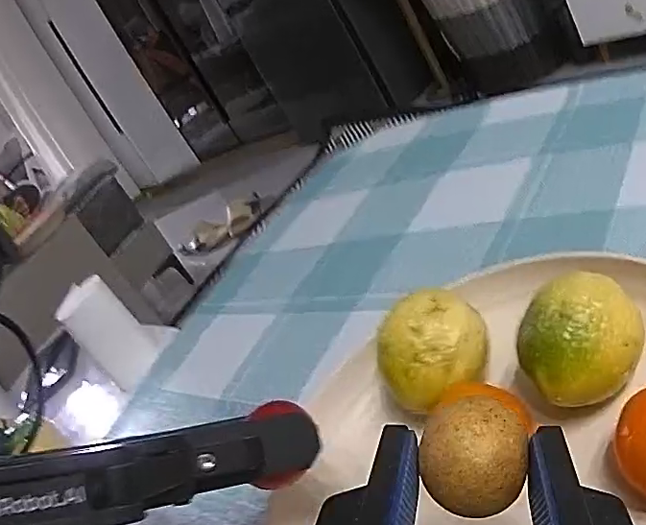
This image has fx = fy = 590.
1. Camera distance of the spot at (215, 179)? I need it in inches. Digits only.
113.5
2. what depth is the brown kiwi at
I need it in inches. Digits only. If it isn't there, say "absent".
4.5
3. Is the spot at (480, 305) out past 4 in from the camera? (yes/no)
yes
